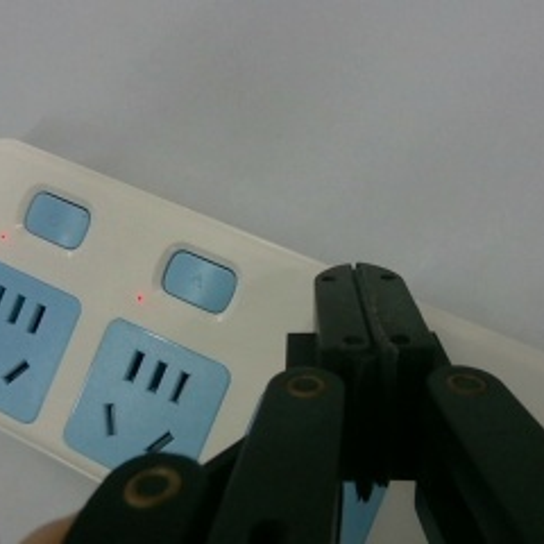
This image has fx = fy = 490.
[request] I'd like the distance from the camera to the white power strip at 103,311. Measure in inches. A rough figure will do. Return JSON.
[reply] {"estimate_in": 5}
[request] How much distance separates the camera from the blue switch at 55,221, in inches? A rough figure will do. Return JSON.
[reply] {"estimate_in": 5}
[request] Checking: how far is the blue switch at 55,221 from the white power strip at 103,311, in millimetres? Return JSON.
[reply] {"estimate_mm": 28}
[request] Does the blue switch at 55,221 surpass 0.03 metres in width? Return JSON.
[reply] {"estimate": false}
